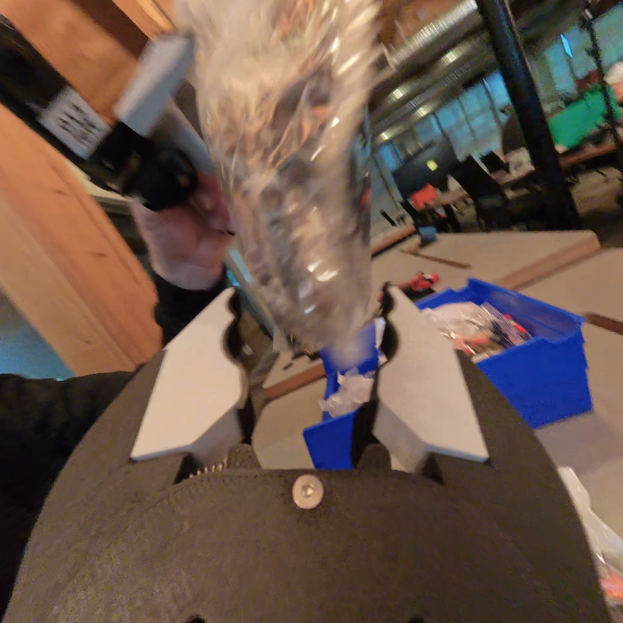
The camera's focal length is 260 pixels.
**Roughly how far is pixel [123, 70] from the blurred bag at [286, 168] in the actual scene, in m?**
3.86 metres

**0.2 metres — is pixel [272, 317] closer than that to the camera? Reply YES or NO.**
YES

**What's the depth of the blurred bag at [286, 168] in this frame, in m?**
0.08 metres

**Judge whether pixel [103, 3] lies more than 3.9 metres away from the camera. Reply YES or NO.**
NO

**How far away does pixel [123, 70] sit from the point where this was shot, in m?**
2.56 metres

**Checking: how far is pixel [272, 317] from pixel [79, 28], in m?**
3.56 metres

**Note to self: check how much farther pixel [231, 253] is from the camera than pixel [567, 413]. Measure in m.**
4.24 metres

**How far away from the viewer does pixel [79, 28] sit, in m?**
2.11 metres

